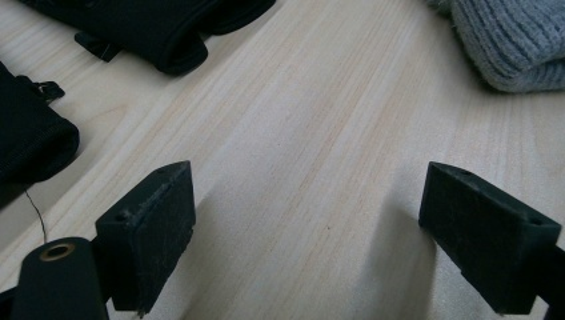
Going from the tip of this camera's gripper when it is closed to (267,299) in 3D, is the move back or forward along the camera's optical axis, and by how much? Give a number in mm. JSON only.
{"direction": "back", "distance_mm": 21}

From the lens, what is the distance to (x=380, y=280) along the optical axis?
0.096 m

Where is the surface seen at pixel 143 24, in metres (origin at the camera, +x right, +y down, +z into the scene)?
(-0.061, -0.060, 0.126)

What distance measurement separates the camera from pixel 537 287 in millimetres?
61

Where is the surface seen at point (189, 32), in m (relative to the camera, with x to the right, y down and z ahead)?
(-0.045, -0.061, 0.139)

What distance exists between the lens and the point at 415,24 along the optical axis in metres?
0.155

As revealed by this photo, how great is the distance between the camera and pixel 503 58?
12.0cm

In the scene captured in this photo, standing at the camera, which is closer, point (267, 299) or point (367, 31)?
point (267, 299)

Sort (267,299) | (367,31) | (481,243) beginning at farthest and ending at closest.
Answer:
(367,31)
(267,299)
(481,243)

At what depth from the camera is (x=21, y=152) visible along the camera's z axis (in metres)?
0.097

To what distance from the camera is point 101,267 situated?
0.198ft

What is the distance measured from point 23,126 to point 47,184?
0.91 inches

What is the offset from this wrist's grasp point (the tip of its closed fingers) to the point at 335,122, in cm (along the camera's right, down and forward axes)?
(1.3, -2.4, 1.1)

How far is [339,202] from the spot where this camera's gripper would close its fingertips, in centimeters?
1.5

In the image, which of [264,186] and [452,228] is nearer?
[452,228]

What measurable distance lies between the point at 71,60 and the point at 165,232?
12.2 centimetres

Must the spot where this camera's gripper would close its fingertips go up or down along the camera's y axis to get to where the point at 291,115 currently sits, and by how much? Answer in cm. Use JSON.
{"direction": "up", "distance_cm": 2.7}

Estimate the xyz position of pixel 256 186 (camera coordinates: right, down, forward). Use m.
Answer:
(-0.010, 0.010, 0.111)

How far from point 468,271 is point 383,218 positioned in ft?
0.113

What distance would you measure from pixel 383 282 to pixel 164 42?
126 mm

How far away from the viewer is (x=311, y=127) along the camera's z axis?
124 mm

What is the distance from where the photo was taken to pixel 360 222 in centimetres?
10.5

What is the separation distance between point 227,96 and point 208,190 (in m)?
0.045

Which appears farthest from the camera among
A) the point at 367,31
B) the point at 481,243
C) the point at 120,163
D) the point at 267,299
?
the point at 367,31

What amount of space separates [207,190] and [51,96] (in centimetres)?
8.7

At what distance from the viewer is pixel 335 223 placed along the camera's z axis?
0.105 m

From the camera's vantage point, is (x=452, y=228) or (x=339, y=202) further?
(x=339, y=202)
